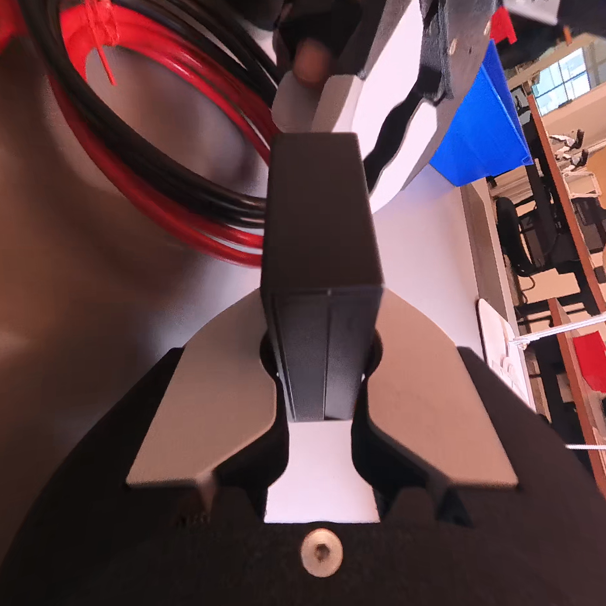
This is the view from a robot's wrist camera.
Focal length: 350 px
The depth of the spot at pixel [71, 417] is 4.3 inches.
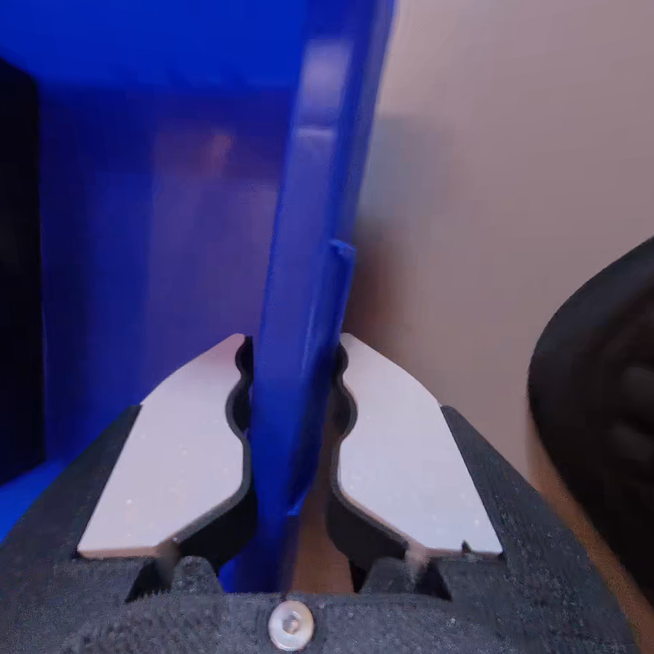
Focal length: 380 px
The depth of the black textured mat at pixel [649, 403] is 4.3 inches.
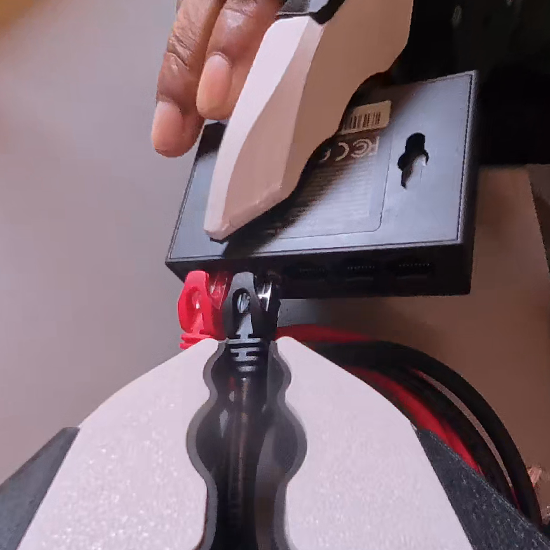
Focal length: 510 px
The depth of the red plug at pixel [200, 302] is 5.5 inches.
